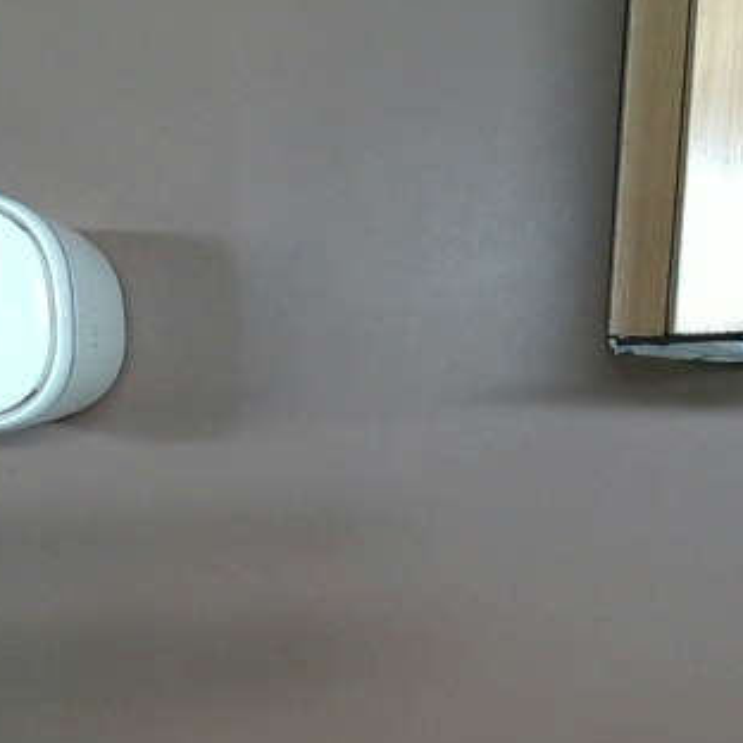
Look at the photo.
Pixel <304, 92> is 0.000 m above the table.
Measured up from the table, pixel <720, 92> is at 0.157 m.
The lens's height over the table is 0.639 m.
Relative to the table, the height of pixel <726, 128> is 0.157 m.
